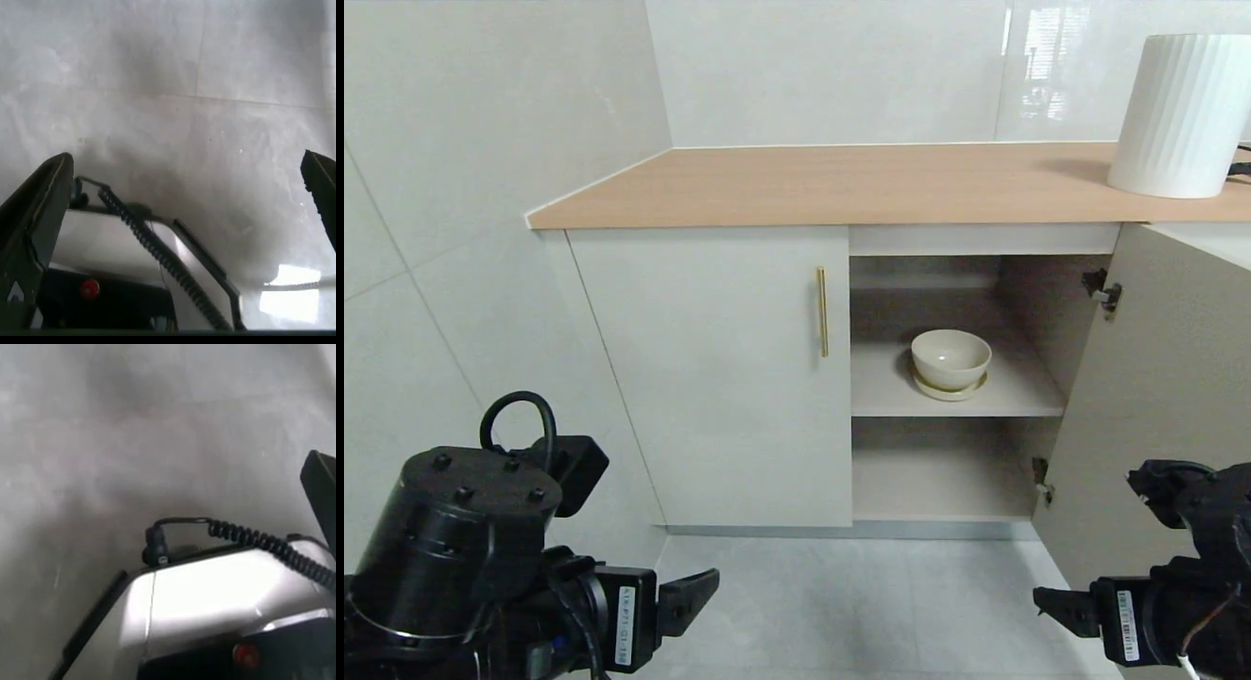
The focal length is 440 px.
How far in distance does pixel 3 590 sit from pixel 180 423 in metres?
0.401

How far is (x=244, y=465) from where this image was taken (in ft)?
2.569

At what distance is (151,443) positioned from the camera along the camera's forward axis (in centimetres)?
73.8

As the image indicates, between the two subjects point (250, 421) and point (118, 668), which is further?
point (250, 421)

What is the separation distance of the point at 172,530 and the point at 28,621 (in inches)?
10.66

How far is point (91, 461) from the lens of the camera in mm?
705

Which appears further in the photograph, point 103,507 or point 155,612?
point 103,507

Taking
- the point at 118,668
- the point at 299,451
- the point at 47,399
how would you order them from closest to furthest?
1. the point at 118,668
2. the point at 47,399
3. the point at 299,451

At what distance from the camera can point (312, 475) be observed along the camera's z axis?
13.7cm

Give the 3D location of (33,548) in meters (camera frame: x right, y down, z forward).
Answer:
(-0.212, 0.057, 0.669)

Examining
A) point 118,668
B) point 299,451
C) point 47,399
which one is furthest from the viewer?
point 299,451

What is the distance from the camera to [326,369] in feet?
2.772

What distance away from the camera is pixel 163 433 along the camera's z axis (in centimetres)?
74.6

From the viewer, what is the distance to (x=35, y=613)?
66.6 centimetres

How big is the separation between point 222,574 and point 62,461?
33.3 centimetres

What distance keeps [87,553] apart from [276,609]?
0.998 ft

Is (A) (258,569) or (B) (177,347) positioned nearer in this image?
(A) (258,569)

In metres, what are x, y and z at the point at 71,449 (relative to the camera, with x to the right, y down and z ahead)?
(-0.159, -0.103, 0.696)

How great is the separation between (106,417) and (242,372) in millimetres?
266

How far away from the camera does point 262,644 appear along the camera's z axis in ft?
1.731

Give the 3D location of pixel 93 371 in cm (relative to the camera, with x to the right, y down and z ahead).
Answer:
(-12.8, -23.8, 71.5)

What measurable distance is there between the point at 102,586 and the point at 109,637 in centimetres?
22.4

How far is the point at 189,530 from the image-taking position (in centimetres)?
74.5
